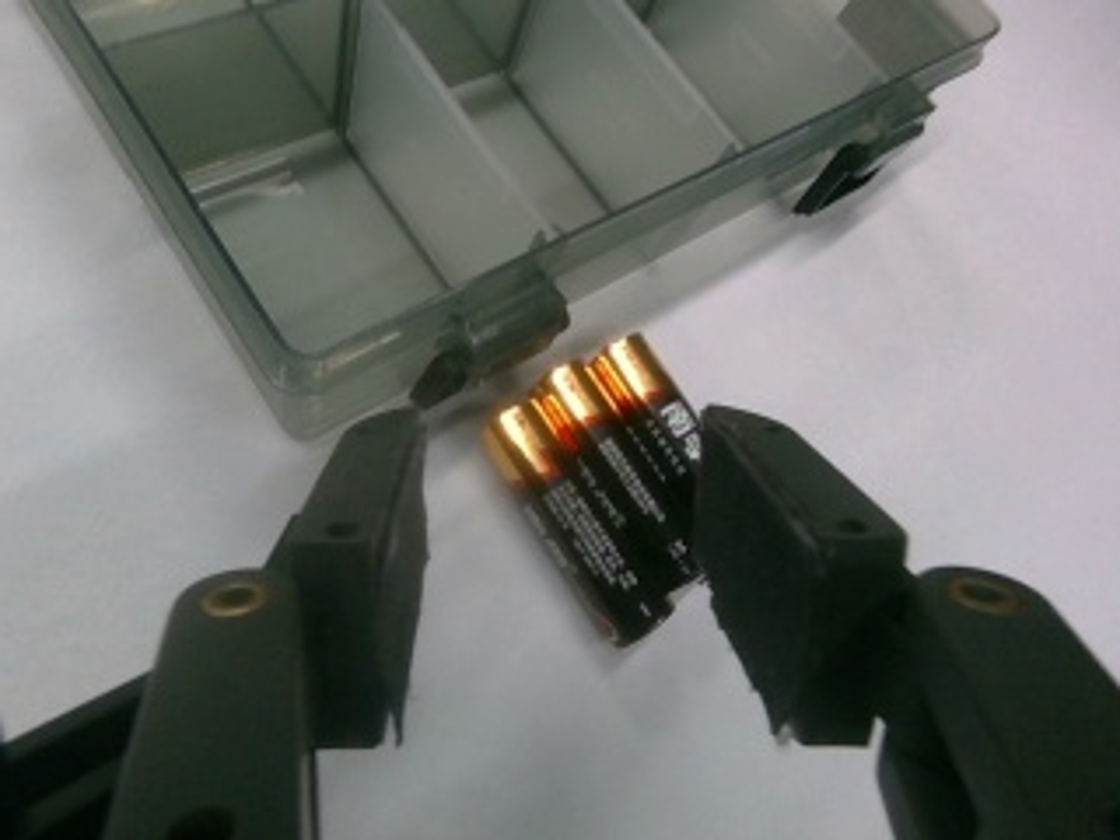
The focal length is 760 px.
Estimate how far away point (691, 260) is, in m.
0.19
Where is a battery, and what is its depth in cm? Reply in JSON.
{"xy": [628, 607], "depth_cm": 14.1}
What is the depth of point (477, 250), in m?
0.15
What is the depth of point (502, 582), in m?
0.15
